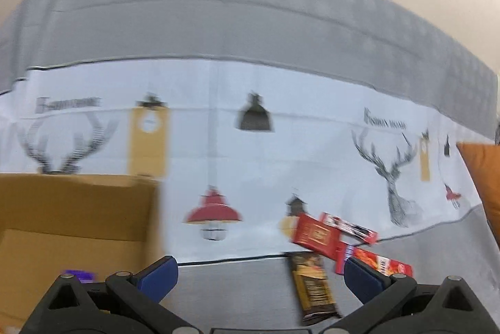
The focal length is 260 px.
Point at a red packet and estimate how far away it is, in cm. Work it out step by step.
Position in the image: (312, 234)
Edges: (296, 227), (338, 244)
Span in pixels = sqrt((338 - 296)**2 + (244 - 227)**2) = 45 px
Actual span ~ 7.1 cm
Depth = focal length * actual span / span in pixels = 260 * 7.1 / 45 = 41.0 cm
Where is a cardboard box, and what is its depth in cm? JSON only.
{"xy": [54, 223], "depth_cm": 23.5}
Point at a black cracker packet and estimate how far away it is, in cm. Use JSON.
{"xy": [308, 273], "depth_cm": 32.3}
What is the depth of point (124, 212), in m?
0.252
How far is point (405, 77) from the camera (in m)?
0.483
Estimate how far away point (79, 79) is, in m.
0.286
